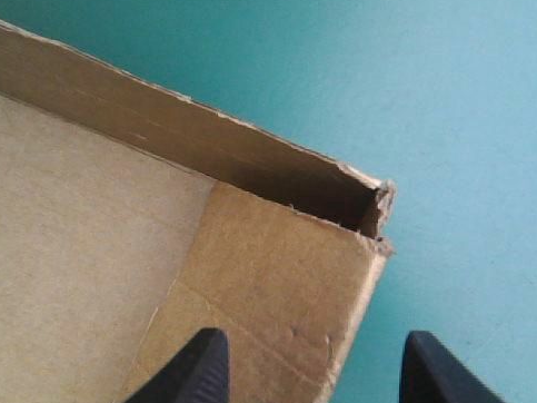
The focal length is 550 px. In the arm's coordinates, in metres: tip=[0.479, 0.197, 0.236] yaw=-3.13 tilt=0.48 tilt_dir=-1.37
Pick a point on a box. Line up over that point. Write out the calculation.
Box: at (129, 217)
Spot straight below the gripper: (318, 360)
Gap right in the image: about -0.102 m
Gap up in the image: about 0.049 m
Image right, in the arm's axes = (cos(yaw), sin(yaw)) = (cos(-3.13), sin(-3.13)) = (-1.000, -0.012)
Image up, in the arm's axes = (-sin(yaw), cos(yaw)) = (0.012, -1.000)
Move = gap right * image right + gap up * image up = -0.102 * (-1.000, -0.012) + 0.049 * (0.012, -1.000) = (0.103, -0.048) m
Target = tip + move = (0.479, 0.197) + (0.103, -0.048) = (0.582, 0.149) m
Length of the move = sqrt(0.103^2 + (-0.048)^2) = 0.114 m
Lined up already (within 0.02 m)? 0.114 >= 0.02, so no
